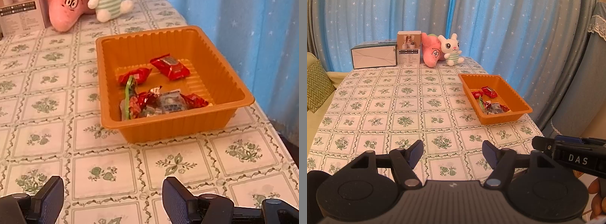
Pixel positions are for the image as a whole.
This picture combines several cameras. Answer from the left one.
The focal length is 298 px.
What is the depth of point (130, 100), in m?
0.456
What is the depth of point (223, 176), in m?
0.376
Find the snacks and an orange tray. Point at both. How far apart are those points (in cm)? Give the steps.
Snacks: at (156, 94), depth: about 49.1 cm
Orange tray: at (224, 72), depth: about 45.8 cm
Gap in the image plane: about 11.5 cm
Depth gap = 49.1 - 45.8 = 3.3 cm
Distance = sqrt(gap in the image plane^2 + depth gap^2) = sqrt(11.5^2 + 3.3^2) = 12.0 cm
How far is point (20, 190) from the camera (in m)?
0.401
